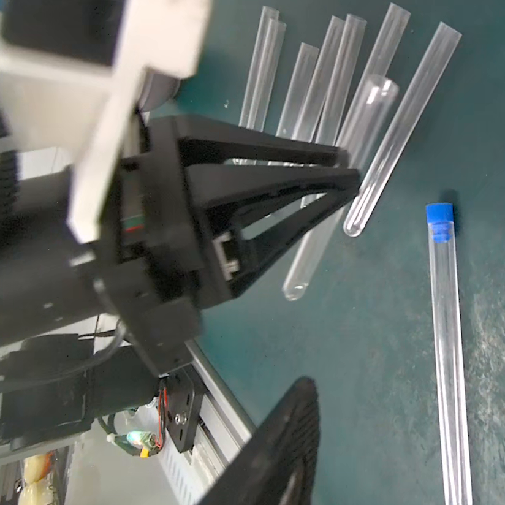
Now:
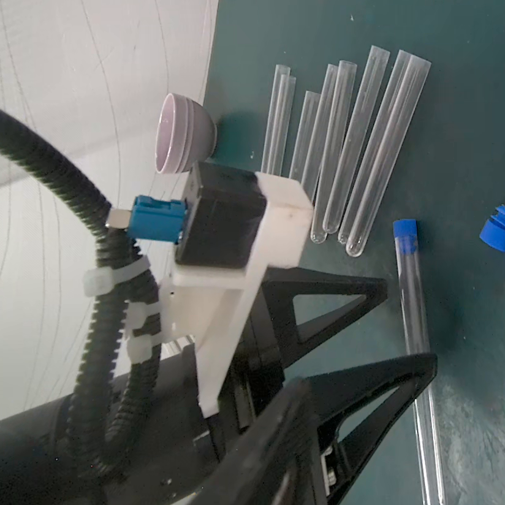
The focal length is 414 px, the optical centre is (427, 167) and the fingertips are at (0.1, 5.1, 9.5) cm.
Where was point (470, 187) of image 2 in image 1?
out of view
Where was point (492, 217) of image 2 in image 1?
out of view
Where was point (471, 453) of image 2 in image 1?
[483, 462]
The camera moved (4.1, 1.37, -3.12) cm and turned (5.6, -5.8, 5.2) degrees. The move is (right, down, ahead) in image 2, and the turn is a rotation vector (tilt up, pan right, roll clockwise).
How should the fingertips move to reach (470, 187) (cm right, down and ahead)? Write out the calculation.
Match in image 1: out of view, so can't triangulate
Depth ≈ 25.4 cm
Right of the camera = (x - centre x) * depth / focal length = (470 - 427) * 25.4 / 414 = 2.6 cm
Down from the camera = (y - centre y) * depth / focal length = (187 - 167) * 25.4 / 414 = 1.2 cm
Offset = (right, down, depth) - fingertips = (2.6, 1.2, 25.4) - (0.1, 5.1, 9.5) = (2.5, -3.9, 15.9) cm
Would the fingertips close on that exact spot? no
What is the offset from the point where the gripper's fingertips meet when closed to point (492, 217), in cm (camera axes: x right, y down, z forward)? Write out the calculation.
Match in image 1: out of view, so can't triangulate
Depth ≈ 22.8 cm
Right of the camera ≈ 3.6 cm
Down from the camera ≈ 2.6 cm
Offset = (right, down, depth) - fingertips = (3.6, 2.6, 22.8) - (0.1, 5.1, 9.5) = (3.5, -2.5, 13.3) cm
Would the fingertips close on that exact spot? no
